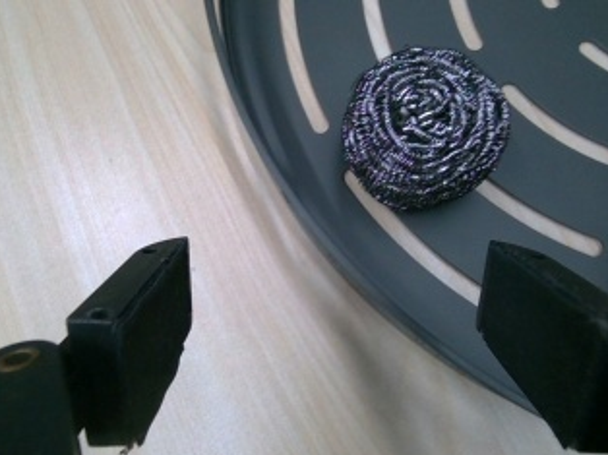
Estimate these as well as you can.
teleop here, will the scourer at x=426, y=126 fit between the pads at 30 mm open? no
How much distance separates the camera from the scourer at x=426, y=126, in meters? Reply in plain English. The scourer at x=426, y=126 sits 0.144 m from the camera.
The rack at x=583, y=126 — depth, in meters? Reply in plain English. The camera sees the rack at x=583, y=126 at a depth of 0.181 m.
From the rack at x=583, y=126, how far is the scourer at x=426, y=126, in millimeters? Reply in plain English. The rack at x=583, y=126 and the scourer at x=426, y=126 sit about 89 mm from each other.
